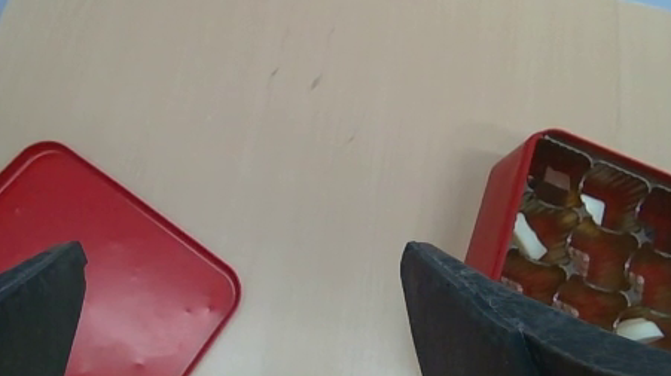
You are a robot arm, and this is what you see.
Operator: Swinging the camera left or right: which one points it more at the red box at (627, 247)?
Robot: Right.
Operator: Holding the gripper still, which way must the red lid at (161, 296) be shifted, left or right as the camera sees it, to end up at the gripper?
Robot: Right.
